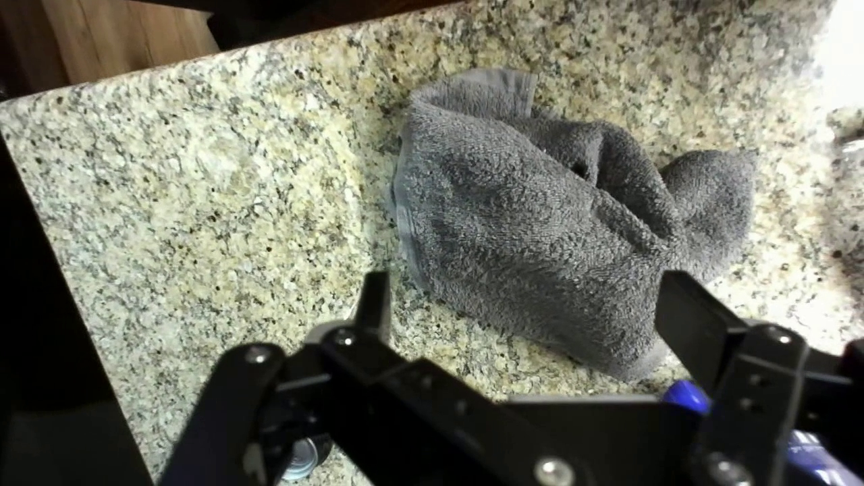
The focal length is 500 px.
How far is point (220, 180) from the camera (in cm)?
46.2
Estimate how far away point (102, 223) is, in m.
0.497
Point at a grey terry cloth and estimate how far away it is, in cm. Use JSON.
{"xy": [547, 225], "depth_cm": 32.5}
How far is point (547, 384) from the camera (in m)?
0.475
